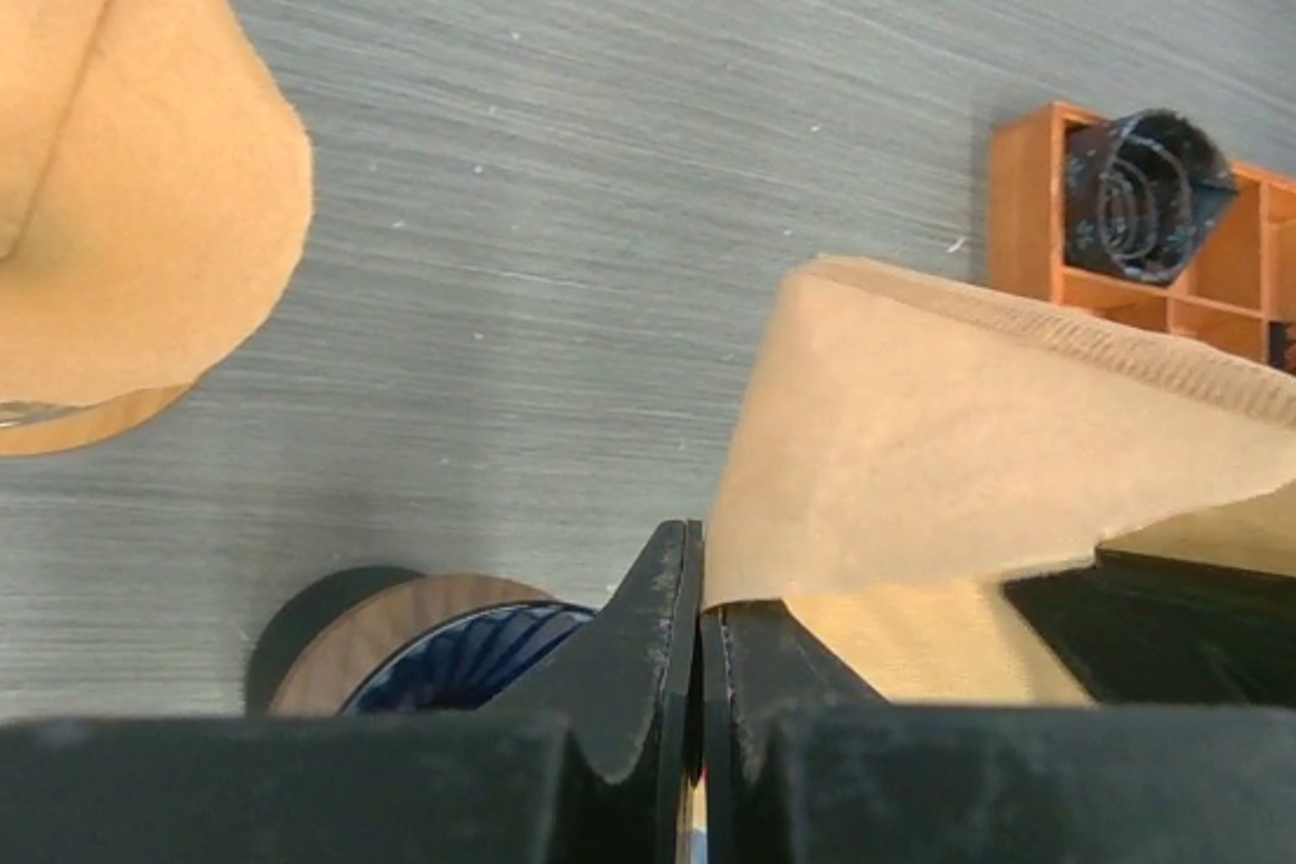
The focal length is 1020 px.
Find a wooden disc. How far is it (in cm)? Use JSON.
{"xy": [316, 669], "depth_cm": 24.8}
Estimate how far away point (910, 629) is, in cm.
16.4
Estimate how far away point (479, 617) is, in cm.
21.9
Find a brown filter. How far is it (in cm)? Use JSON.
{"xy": [12, 163], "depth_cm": 21.5}
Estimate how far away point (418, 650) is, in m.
0.212
